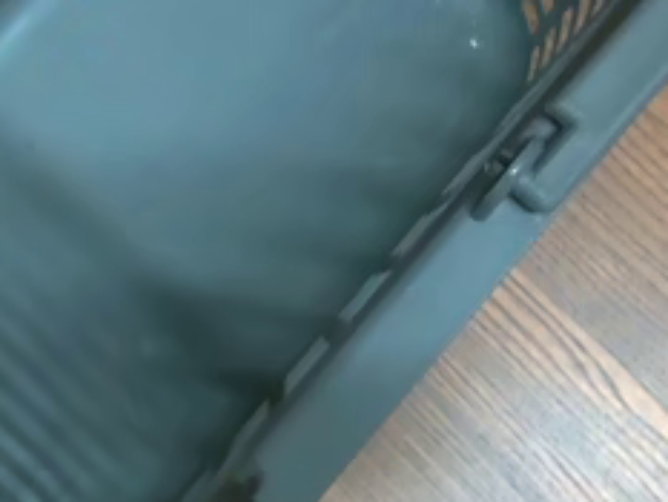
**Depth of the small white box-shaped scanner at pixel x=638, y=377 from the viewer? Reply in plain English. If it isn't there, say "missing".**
missing

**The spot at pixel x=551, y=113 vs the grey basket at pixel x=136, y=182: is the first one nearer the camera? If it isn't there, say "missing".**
Yes

